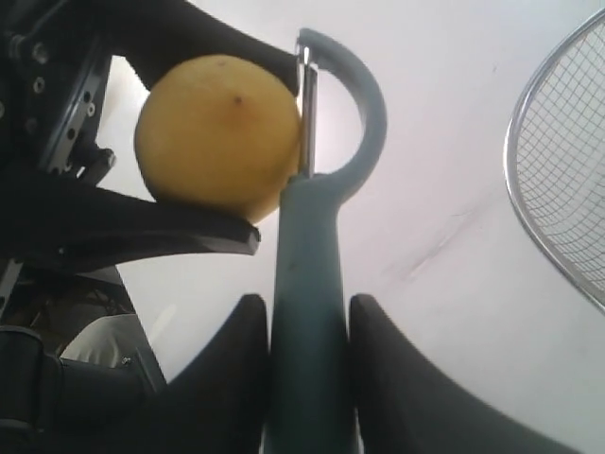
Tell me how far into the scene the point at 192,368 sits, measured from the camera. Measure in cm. roughly 8.4 centimeters
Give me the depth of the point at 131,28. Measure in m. roughly 0.168 meters
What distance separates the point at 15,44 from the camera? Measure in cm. roughly 13.9 centimeters
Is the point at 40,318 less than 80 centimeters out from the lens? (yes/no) no
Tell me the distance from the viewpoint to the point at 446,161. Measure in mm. roughly 369 millimeters
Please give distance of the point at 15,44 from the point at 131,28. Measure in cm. roughly 4.1 centimeters
